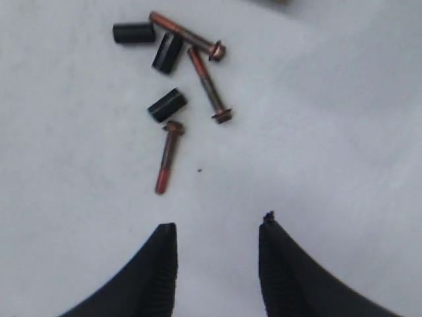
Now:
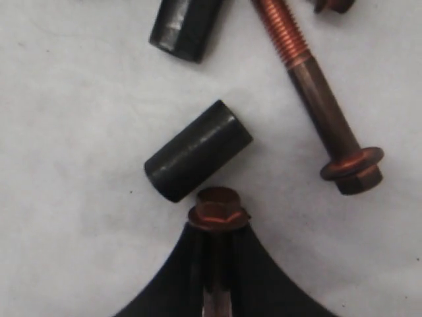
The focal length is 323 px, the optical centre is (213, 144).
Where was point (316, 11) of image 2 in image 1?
[209, 60]
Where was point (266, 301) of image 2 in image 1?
on the gripper
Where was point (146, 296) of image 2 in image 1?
on the gripper
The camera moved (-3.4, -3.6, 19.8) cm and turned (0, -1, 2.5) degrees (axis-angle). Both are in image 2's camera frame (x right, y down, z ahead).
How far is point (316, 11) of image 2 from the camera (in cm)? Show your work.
Same point in image 1: (209, 60)
Lens distortion: small
Corrected for the turn = (209, 60) rotated by (0, 1, -2.5) degrees = (211, 60)
Parallax in x = 211 - 316 = -105 px
Pixels from centre = 211 - 213 = -2 px
Depth = (focal length * move right - pixels from centre * move ahead) / parallax = (323 * (-3.4) - (-2) * 19.8) / (-105) = (-1098.2 - (-39.6)) / (-105) = -1058.6 / (-105) = 10.1 cm
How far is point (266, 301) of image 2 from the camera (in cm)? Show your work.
Same point in image 1: it moves with the camera, so can't triangulate
Depth ~ 7.1 cm
